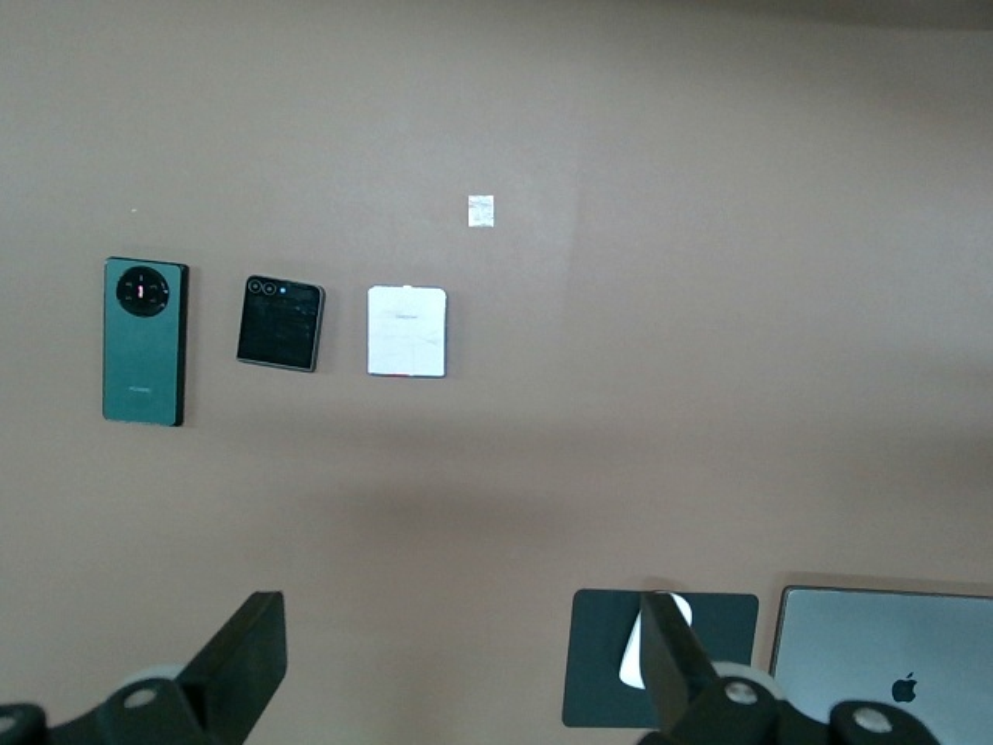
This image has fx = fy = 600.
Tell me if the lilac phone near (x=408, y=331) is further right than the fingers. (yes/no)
No

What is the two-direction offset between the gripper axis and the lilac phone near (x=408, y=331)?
Left: 0.080 metres; up: 0.072 metres

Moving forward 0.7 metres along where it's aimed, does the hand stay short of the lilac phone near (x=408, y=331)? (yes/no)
No

